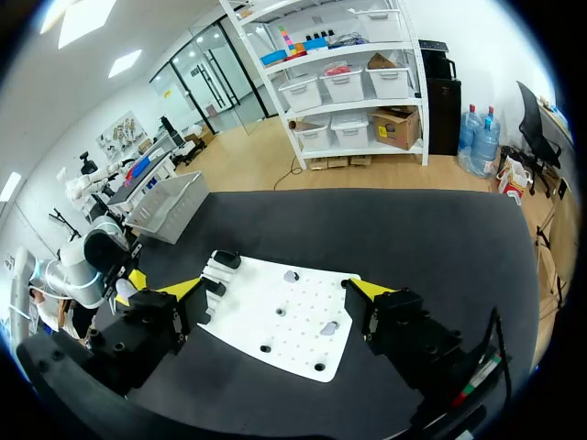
### The spot at pixel (210,203) or the spot at pixel (281,316), farther from camera? Tell me briefly.
The spot at pixel (210,203) is further.

### What's the depth of the board at (284,321) in this frame, in cm? Tell me briefly.
The camera is 24.6 centimeters from the board at (284,321).

### How much distance lies between the spot at pixel (374,258) and the board at (284,321), point to point, in cm? Tell me briefly.
They're about 16.1 centimeters apart.

### How far does the spot at pixel (194,96) lie from the point of view of this shot, in cm? Tell me briefly.
It's roughly 348.6 centimeters from the lens.

### Give the 3D distance separating the spot at pixel (281,316) and the spot at pixel (389,144). In cm, please. Tell me briefly.
Just about 157.6 centimeters.

